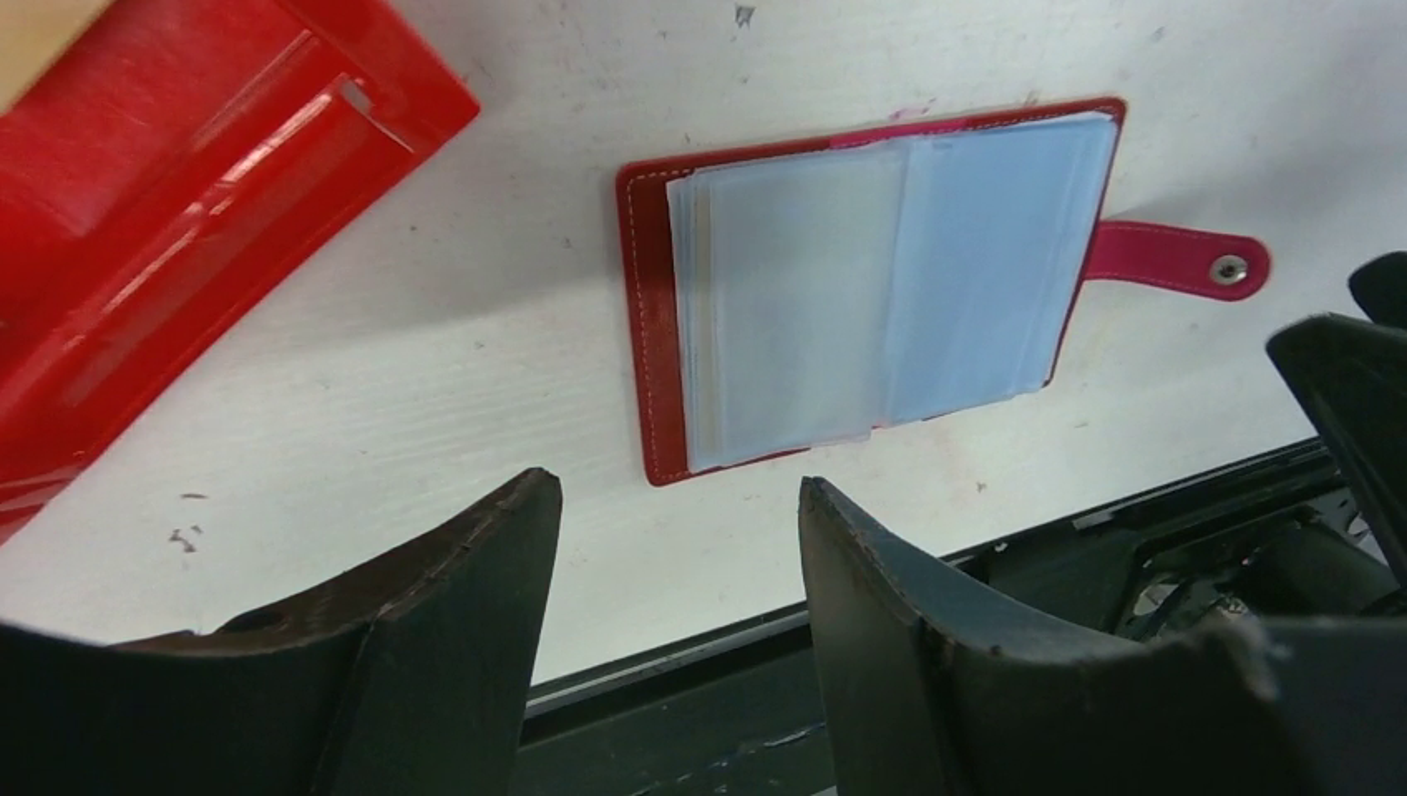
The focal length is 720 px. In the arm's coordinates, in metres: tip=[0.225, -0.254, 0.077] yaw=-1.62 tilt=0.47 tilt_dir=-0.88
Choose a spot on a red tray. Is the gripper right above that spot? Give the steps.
Red tray: at (183, 116)
Going straight down, the gripper lands at: (598, 341)
Offset right in the image ≈ -0.080 m
Offset up in the image ≈ 0.067 m
Image right, in the arm's axes = (cos(yaw), sin(yaw)) = (cos(-1.62), sin(-1.62)) = (-0.049, -0.999)
Image up, in the arm's axes = (-sin(yaw), cos(yaw)) = (0.999, -0.049)
Move = offset right · image right + offset up · image up = -0.080 · (-0.049, -0.999) + 0.067 · (0.999, -0.049) = (0.071, 0.077) m
Target = tip + move = (0.225, -0.254) + (0.071, 0.077) = (0.296, -0.177) m
Distance to move = √(0.071² + 0.077²) = 0.105 m
Lined up (within 0.02 m)? 0.105 ≥ 0.02, so no
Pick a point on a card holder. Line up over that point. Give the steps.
Card holder: at (856, 264)
Going straight down, the gripper lands at: (598, 341)
Offset right in the image ≈ 0.076 m
Offset up in the image ≈ 0.016 m
Image right, in the arm's axes = (cos(yaw), sin(yaw)) = (cos(-1.62), sin(-1.62)) = (-0.049, -0.999)
Image up, in the arm's axes = (-sin(yaw), cos(yaw)) = (0.999, -0.049)
Move = offset right · image right + offset up · image up = 0.076 · (-0.049, -0.999) + 0.016 · (0.999, -0.049) = (0.012, -0.077) m
Target = tip + move = (0.225, -0.254) + (0.012, -0.077) = (0.237, -0.331) m
Distance to move = √(0.012² + (-0.077)²) = 0.078 m
Lined up before moving (within 0.02 m)? 0.078 ≥ 0.02, so no
